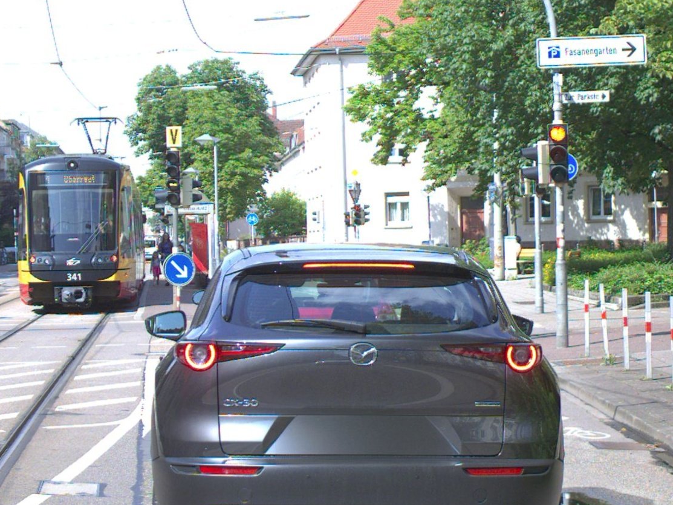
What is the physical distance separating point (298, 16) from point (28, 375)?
4031cm

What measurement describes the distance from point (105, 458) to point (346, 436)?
6.43 m

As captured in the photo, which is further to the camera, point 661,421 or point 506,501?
point 661,421

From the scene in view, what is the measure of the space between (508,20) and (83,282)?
43.3 feet

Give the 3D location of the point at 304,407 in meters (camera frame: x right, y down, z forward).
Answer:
(-0.13, 0.63, 8.45)

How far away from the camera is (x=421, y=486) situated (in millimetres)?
8378

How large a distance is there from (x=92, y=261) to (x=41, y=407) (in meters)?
25.5

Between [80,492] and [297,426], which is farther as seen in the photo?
[80,492]

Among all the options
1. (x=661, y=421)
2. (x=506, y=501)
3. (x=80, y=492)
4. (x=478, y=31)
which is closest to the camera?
(x=506, y=501)

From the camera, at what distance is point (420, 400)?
8.44 metres

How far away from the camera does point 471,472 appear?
8450 millimetres

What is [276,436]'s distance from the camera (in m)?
8.47

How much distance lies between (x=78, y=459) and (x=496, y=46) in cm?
3503

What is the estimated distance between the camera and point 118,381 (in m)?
22.3

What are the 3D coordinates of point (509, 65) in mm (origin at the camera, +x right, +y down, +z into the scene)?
(4033, -4344, 48412)

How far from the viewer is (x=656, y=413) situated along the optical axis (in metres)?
18.0

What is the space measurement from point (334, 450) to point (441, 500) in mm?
488

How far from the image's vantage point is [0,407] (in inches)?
759

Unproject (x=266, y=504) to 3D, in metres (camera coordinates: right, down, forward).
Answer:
(-0.29, 1.02, 8.43)

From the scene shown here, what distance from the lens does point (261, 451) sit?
28.6 feet

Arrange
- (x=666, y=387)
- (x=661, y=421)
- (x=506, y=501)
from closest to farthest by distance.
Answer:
1. (x=506, y=501)
2. (x=661, y=421)
3. (x=666, y=387)

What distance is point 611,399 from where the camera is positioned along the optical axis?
2011 cm

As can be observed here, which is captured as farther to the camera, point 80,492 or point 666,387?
point 666,387
